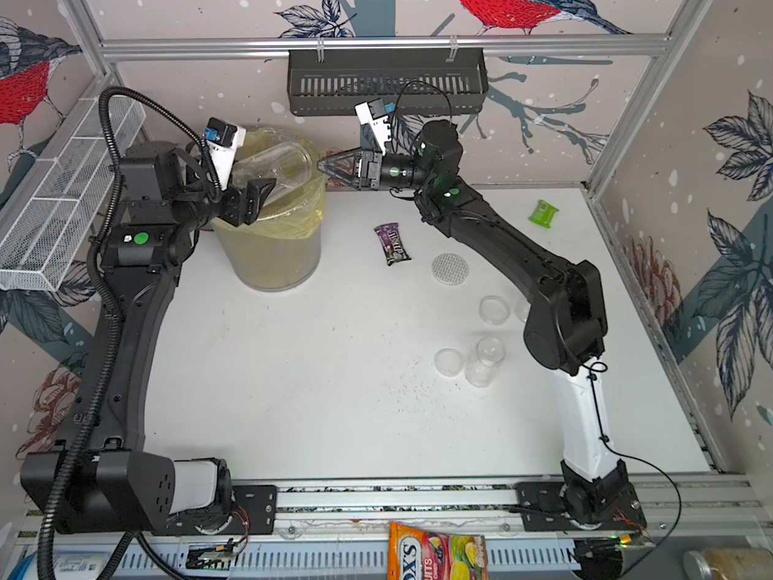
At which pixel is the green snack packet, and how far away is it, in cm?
(543, 214), 115.8 cm
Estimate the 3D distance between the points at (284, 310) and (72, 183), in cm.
48.4
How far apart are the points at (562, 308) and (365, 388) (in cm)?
46.2
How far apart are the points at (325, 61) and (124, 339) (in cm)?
70.7
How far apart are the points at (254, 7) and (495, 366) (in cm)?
84.5
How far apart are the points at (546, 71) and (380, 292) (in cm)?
63.1
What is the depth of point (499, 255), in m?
0.631
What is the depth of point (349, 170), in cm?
124.5
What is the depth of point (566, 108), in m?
1.096
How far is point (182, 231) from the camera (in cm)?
53.4
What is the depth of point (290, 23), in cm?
94.3
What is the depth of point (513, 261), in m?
0.609
